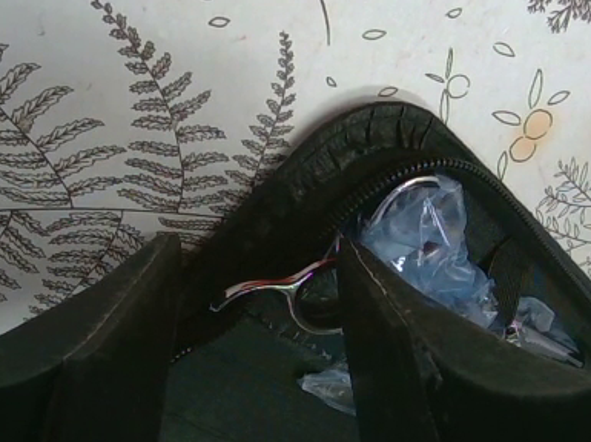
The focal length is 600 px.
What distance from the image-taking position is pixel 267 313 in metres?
0.162

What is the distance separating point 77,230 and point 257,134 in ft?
0.157

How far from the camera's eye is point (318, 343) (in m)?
0.174

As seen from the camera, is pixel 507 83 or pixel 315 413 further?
pixel 315 413

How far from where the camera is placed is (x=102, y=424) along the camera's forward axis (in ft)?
0.270

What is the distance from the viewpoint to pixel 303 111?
5.64 inches

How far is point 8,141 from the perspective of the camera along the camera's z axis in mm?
123

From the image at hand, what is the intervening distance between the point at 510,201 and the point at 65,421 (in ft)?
0.450

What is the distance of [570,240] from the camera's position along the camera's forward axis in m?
0.201

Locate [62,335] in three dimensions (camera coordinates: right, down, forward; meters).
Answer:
(-0.033, 0.016, 0.085)

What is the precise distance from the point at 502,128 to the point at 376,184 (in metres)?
0.044

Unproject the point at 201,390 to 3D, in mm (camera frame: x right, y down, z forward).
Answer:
(-26, 47, 170)

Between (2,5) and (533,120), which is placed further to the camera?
(533,120)

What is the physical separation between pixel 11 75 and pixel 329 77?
70 mm

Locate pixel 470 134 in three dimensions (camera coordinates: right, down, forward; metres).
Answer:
(0.047, -0.024, 0.164)

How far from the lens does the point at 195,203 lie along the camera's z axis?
0.478ft

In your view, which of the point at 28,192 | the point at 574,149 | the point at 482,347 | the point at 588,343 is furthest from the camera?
the point at 588,343

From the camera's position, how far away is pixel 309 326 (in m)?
0.165

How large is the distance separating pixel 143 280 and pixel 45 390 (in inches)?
2.04

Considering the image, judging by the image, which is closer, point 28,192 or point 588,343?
point 28,192

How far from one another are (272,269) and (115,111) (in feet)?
0.183

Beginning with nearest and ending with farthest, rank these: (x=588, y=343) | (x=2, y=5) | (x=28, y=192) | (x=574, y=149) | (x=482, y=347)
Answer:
(x=482, y=347), (x=2, y=5), (x=28, y=192), (x=574, y=149), (x=588, y=343)

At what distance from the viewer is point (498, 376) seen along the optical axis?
0.229 ft
